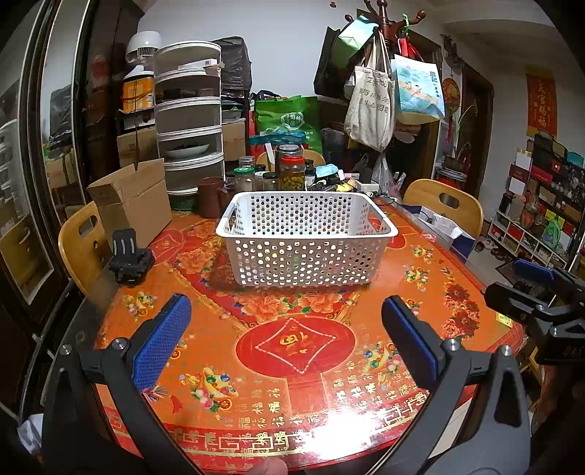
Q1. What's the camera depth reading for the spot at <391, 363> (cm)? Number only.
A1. 25.9

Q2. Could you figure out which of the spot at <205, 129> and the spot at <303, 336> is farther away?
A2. spot at <205, 129>

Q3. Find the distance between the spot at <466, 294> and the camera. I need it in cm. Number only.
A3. 35.8

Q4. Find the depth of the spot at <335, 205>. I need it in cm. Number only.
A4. 52.6

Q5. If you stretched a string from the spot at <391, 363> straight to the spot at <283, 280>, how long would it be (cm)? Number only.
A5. 22.9

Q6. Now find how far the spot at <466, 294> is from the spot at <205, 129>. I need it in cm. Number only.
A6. 83.2

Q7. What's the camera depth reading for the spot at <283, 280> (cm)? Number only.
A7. 38.5

